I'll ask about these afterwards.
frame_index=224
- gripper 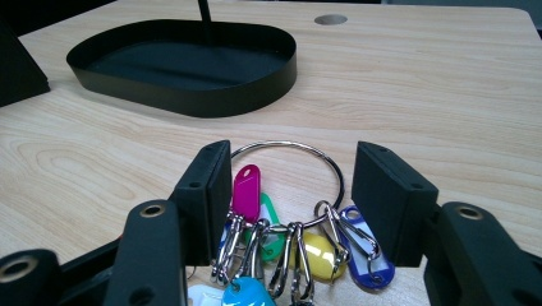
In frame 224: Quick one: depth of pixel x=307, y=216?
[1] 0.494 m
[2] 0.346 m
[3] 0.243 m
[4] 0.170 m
[4]
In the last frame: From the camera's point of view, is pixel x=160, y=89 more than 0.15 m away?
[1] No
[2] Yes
[2]
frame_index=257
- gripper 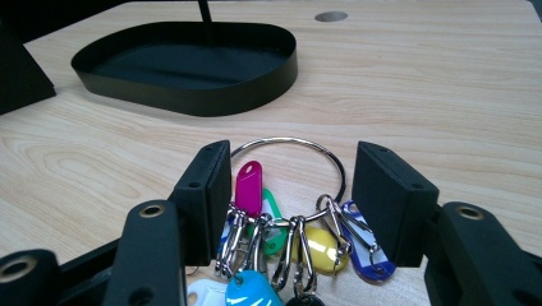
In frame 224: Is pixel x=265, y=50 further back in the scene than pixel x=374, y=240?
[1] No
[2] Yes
[2]
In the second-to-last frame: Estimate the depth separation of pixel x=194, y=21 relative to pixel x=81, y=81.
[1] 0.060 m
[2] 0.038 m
[1]
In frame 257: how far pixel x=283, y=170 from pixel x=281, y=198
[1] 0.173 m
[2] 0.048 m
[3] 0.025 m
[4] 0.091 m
[3]
